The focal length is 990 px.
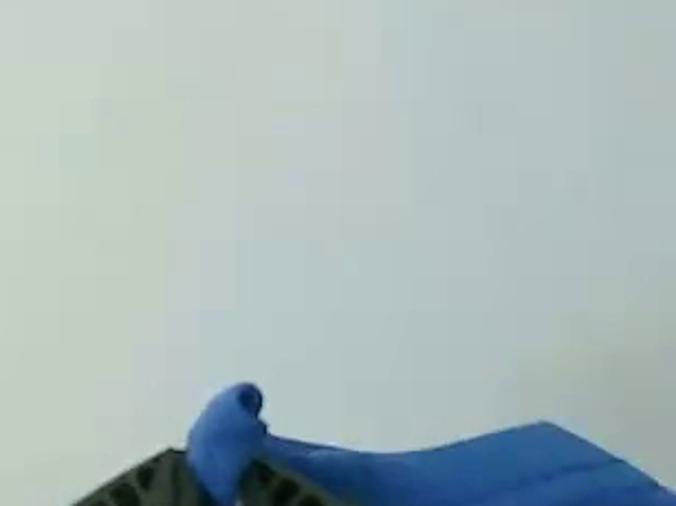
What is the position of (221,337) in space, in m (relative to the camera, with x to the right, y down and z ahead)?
(-0.057, 0.041, 0.480)

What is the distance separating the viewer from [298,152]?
1.461 feet

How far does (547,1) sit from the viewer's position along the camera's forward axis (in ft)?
1.39

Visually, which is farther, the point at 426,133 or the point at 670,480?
the point at 670,480

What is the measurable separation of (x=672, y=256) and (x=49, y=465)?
1.065 ft

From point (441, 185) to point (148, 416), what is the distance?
18.7cm

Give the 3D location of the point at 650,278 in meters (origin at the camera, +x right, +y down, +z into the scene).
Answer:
(0.143, 0.012, 0.470)

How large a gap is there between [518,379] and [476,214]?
0.09 m

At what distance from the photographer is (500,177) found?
1.477 feet

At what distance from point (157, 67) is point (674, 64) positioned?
21.8cm

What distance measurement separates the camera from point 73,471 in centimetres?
51.0

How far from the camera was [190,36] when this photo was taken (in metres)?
0.43

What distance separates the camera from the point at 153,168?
447 millimetres

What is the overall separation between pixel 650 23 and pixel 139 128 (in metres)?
0.22

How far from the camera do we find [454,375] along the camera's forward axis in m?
0.49

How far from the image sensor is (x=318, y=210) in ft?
1.50

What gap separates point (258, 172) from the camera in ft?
1.47

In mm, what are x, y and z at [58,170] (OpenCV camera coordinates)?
(-127, -38, 447)

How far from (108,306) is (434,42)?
194 millimetres
